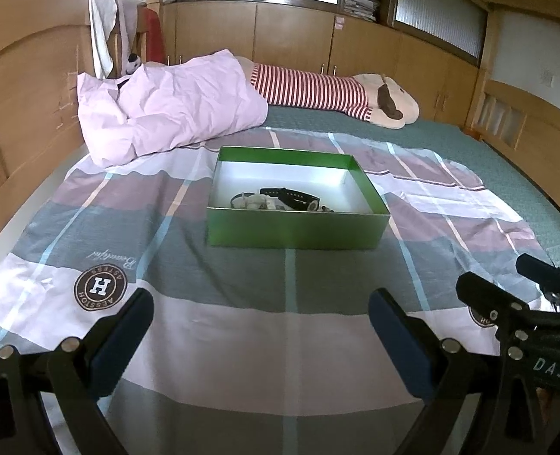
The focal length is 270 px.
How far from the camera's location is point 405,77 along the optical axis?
3.852 feet

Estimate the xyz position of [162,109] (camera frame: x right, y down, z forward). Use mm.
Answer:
(-289, -293, 565)

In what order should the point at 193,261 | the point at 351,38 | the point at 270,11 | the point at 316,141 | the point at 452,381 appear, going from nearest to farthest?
the point at 452,381 → the point at 193,261 → the point at 316,141 → the point at 270,11 → the point at 351,38

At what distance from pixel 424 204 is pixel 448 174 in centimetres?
28.1

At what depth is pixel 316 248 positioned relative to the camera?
40.7 centimetres

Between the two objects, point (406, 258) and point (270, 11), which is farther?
point (270, 11)

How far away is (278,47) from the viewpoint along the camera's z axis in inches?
41.32

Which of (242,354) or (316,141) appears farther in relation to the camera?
(316,141)

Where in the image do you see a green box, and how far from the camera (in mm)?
[294, 228], 375 mm

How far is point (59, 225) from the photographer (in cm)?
35.3

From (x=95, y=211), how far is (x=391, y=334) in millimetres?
487

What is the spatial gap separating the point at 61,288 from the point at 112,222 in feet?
0.498

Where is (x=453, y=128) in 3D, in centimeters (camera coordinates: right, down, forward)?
(107.8, -58.3, 129.2)

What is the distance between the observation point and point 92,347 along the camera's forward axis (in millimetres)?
62

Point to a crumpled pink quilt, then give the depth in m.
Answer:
(169, 107), 0.568 m

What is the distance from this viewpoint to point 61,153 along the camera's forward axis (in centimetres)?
44.9

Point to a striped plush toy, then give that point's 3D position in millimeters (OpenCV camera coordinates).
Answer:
(329, 94), at (215, -551, 996)

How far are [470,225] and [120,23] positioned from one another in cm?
115.4

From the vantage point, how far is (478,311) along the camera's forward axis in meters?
0.111

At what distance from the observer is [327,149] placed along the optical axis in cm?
70.7

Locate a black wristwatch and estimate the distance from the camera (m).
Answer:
(294, 196), 0.479 m
